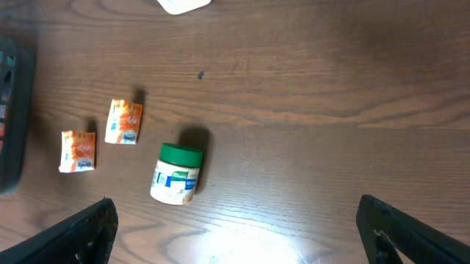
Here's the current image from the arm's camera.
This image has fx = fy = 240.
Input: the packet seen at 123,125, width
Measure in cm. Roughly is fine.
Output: 5 centimeters or so.
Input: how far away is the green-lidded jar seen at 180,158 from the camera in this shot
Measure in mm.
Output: The depth is 349 millimeters.
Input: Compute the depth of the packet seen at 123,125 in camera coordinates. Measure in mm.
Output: I'd estimate 402 millimeters.
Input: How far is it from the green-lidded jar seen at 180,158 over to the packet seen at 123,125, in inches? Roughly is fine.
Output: Around 5 inches, point to point.
